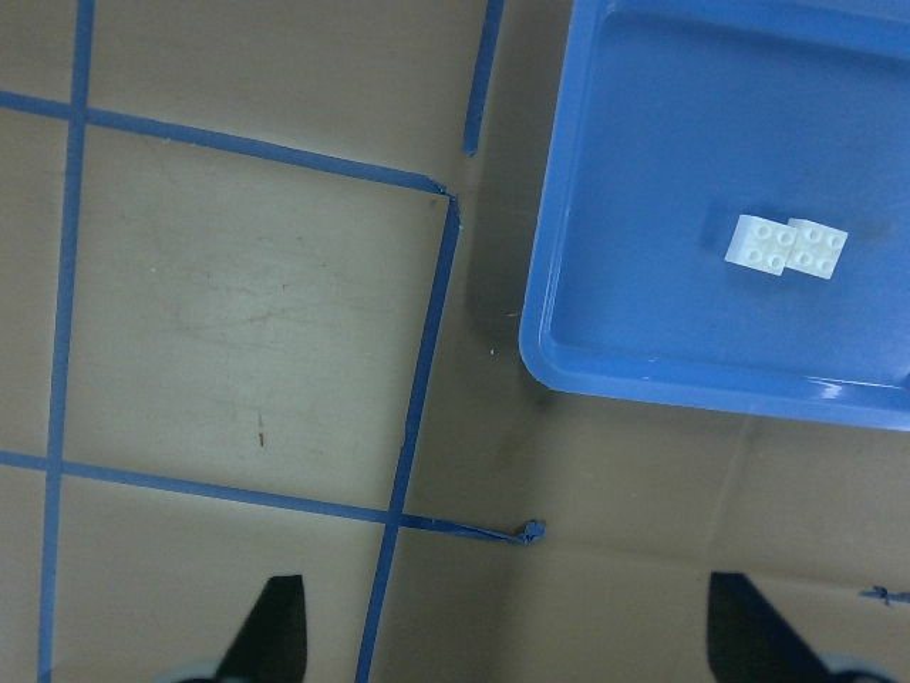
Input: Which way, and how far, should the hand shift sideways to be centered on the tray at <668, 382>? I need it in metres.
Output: Right by 0.129 m.
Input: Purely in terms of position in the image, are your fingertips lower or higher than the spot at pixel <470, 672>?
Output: Higher.
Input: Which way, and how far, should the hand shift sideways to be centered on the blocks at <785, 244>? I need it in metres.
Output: Right by 0.200 m.
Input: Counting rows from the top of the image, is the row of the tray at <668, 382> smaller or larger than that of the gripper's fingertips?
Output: Smaller.
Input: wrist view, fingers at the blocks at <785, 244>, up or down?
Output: Up.
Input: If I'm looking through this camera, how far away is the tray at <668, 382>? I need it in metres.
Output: About 0.442 m.
